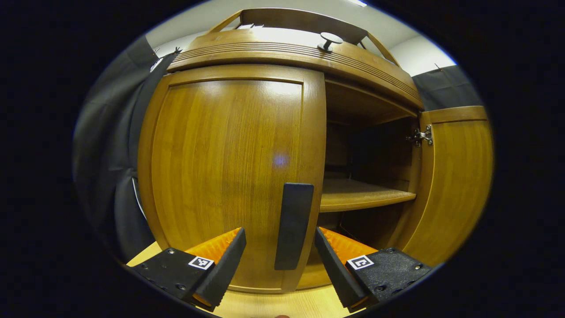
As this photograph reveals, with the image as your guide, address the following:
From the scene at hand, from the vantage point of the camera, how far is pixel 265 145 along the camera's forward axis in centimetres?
17.3

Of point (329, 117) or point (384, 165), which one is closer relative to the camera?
point (384, 165)

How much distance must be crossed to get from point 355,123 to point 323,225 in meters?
0.520

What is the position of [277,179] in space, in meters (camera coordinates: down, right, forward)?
(0.026, -0.004, 0.177)

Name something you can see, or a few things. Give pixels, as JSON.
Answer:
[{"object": "shoe cabinet", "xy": [291, 53]}]

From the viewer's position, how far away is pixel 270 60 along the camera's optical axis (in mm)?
160

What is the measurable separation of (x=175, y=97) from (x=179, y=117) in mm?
43

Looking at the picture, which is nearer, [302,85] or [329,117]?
[302,85]

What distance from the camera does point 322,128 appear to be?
0.590 feet

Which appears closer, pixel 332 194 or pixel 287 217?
pixel 287 217

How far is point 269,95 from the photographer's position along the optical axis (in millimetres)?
169

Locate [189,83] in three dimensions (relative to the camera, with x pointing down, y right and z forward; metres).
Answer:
(-0.137, -0.141, 0.150)

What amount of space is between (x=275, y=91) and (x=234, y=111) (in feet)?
0.203

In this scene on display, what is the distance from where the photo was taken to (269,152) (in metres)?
0.174

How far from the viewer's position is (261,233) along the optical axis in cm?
17.8

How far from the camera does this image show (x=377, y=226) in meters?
0.327

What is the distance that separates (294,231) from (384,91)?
1.027ft

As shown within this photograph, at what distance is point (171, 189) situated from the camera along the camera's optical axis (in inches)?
6.18
